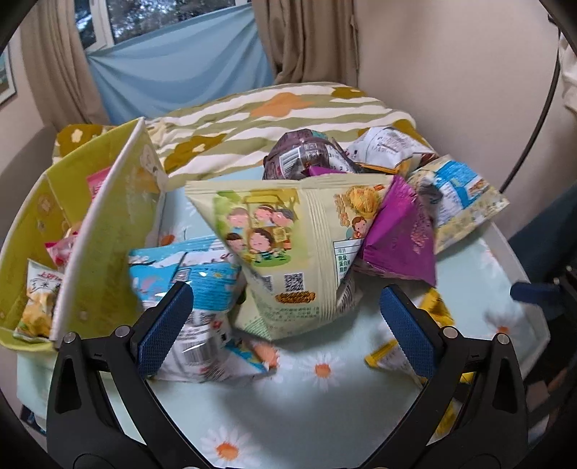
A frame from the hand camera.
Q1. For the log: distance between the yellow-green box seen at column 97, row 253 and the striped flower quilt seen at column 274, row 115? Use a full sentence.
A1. The distance of the yellow-green box seen at column 97, row 253 from the striped flower quilt seen at column 274, row 115 is about 83 cm.

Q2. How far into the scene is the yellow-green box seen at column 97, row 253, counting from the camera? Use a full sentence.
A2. The depth of the yellow-green box seen at column 97, row 253 is 13 cm.

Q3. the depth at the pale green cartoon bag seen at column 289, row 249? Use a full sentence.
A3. The distance between the lens and the pale green cartoon bag seen at column 289, row 249 is 11 cm.

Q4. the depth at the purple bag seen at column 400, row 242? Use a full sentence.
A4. The range from the camera to the purple bag seen at column 400, row 242 is 13 cm.

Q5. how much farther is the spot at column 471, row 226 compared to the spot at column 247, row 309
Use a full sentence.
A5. Subtracting the depth of the spot at column 247, row 309 from that of the spot at column 471, row 226 gives 3 cm.

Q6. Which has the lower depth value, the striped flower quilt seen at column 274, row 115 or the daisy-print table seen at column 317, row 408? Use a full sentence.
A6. From the camera's viewpoint, the closer of the striped flower quilt seen at column 274, row 115 and the daisy-print table seen at column 317, row 408 is the daisy-print table.

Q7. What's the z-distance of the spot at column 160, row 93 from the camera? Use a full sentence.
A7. Measured from the camera, the spot at column 160, row 93 is 114 cm away.

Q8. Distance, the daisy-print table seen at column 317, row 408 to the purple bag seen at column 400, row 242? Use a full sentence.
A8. In the real scene, the daisy-print table seen at column 317, row 408 and the purple bag seen at column 400, row 242 are separated by 14 cm, point to point.

